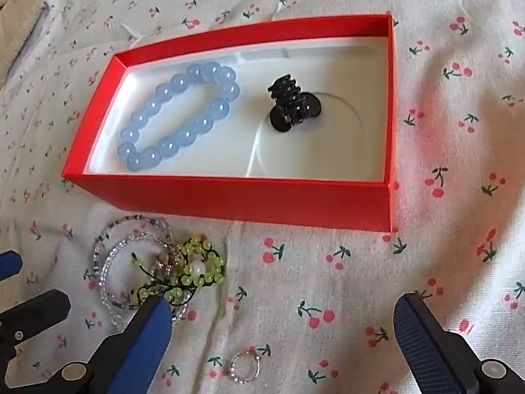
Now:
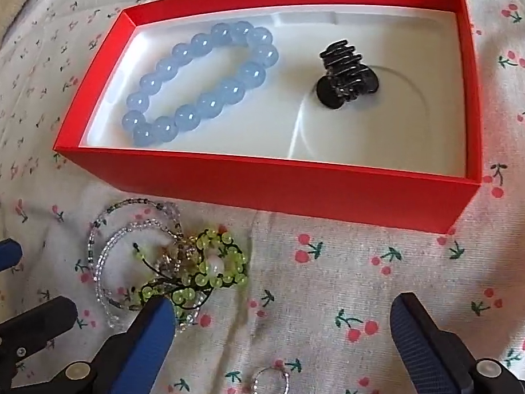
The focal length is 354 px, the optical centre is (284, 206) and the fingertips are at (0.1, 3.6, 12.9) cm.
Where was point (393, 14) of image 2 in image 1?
[334, 45]
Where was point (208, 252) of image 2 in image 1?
[192, 257]
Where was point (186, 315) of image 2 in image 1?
[176, 311]
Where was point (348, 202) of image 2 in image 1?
[296, 209]
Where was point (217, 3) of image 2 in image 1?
[192, 46]
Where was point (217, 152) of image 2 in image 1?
[192, 173]
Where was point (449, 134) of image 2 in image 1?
[377, 147]
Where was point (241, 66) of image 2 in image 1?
[210, 101]
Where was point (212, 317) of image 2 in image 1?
[197, 312]
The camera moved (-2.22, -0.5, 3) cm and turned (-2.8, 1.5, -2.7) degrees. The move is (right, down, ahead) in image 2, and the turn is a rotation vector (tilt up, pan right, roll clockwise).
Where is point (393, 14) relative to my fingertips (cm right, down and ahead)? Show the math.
In image 1: (334, 45)
Lens distortion: too large to triangulate
Depth by eye ≈ 13.2 cm
Right of the camera ≈ 4.7 cm
Down from the camera ≈ -8.4 cm
Offset = (right, down, depth) - fingertips = (4.7, -8.4, 13.2) - (0.1, 3.6, 12.9) = (4.6, -12.0, 0.3) cm
If I closed now, would that point be between the fingertips? no
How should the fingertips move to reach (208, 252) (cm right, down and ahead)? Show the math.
In image 1: (192, 257)
Lens distortion: small
With the camera's turn undone = (192, 257) rotated by (2.8, -1.5, 2.7) degrees = (181, 235)
Shift in x = 181 - 208 = -27 px
Pixels from centre = 181 - 284 = -103 px
Depth = (focal length * move right - pixels from centre * move ahead) / shift = (354 * (-2.22) - (-103) * 3) / (-27) = (-785.88 - (-309)) / (-27) = -476.88 / (-27) = 17.7 cm
Right of the camera = (x - centre x) * depth / focal length = (208 - 284) * 17.7 / 354 = -3.8 cm
Down from the camera = (y - centre y) * depth / focal length = (252 - 206) * 17.7 / 354 = 2.3 cm
Offset = (right, down, depth) - fingertips = (-3.8, 2.3, 17.7) - (0.1, 3.6, 12.9) = (-3.9, -1.3, 4.8) cm
If I closed now, would that point be between the fingertips? no
